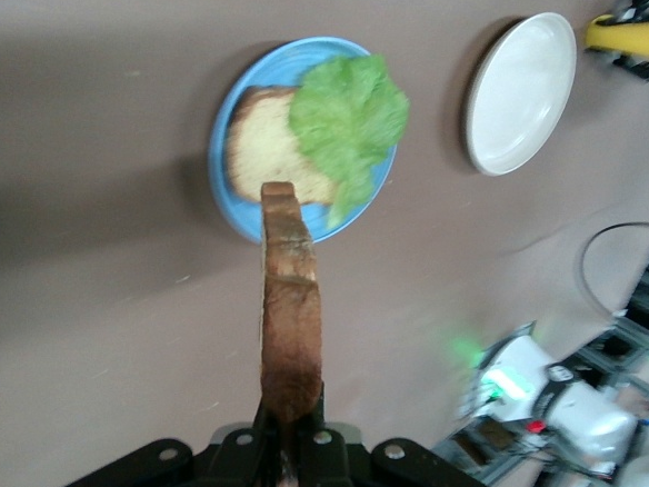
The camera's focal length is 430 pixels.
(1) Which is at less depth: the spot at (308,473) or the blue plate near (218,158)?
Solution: The spot at (308,473), by the look of it.
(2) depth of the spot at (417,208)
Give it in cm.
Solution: Somewhere near 56.9 centimeters.
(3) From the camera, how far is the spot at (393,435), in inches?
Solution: 33.1 inches from the camera.
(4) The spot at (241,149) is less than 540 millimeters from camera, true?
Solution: Yes
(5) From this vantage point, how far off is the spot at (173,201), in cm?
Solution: 38.1 centimeters from the camera.
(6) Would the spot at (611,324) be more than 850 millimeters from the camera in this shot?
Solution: Yes
